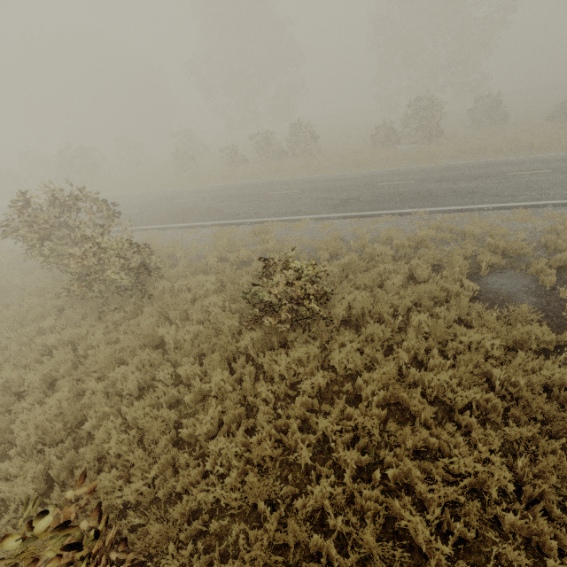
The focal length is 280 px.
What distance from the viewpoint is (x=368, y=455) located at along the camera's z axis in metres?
4.45

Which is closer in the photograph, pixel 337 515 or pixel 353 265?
pixel 337 515

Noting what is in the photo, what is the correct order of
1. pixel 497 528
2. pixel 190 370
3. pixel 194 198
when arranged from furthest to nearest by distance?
pixel 194 198 → pixel 190 370 → pixel 497 528

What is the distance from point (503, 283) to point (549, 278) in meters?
0.93

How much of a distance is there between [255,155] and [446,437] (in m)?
28.2

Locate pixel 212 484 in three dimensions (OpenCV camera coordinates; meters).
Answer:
(-1.08, 3.04, 4.29)

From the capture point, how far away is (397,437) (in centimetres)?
462

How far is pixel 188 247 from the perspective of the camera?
11688 millimetres

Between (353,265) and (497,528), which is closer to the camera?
(497,528)

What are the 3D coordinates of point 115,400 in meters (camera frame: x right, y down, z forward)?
(-3.31, 2.31, 5.59)

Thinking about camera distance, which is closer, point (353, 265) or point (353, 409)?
point (353, 409)

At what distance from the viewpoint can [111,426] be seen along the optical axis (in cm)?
502

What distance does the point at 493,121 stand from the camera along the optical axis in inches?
955

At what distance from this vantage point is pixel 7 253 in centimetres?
1292

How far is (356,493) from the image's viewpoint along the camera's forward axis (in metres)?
3.76

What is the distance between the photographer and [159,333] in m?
6.89

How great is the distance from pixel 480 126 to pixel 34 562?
112ft

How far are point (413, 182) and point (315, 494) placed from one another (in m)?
14.3

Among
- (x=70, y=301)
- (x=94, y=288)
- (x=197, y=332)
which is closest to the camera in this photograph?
(x=197, y=332)

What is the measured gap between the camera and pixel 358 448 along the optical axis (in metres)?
4.41

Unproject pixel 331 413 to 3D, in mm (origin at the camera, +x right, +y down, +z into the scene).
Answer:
(829, 2228, 4867)
